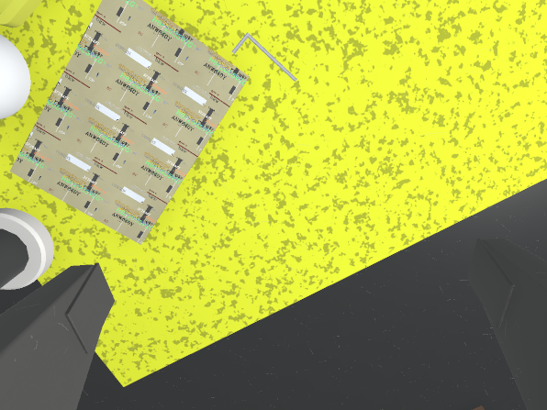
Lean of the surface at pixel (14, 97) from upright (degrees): 5
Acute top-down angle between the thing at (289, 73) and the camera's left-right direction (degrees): 41
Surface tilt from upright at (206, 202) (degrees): 90
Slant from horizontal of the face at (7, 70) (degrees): 85
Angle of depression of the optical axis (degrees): 73
